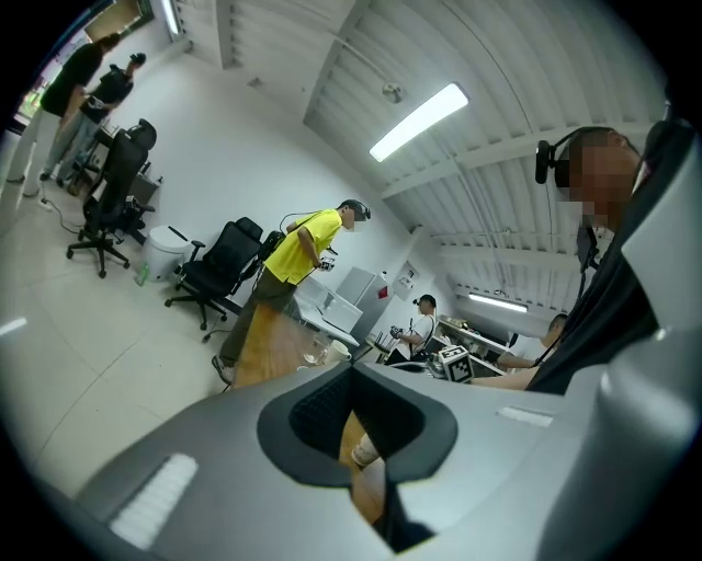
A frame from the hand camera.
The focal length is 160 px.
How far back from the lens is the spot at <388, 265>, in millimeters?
Approximately 2806 mm.
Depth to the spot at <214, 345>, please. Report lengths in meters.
Approximately 1.141 m.
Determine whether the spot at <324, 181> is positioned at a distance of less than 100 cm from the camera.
No.
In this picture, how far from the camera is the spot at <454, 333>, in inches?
Approximately 135.1 in.
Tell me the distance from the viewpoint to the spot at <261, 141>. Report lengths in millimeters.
Approximately 1700 mm.
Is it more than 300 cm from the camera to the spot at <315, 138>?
No.
